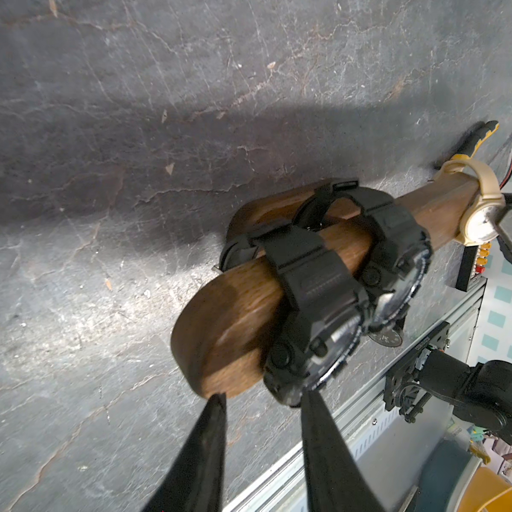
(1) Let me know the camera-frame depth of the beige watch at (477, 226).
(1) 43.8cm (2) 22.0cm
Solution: (2)
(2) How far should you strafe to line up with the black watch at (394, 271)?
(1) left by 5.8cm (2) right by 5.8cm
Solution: (2)
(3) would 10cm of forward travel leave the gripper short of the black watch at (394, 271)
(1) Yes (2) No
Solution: (2)
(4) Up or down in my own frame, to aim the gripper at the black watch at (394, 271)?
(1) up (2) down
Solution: (1)
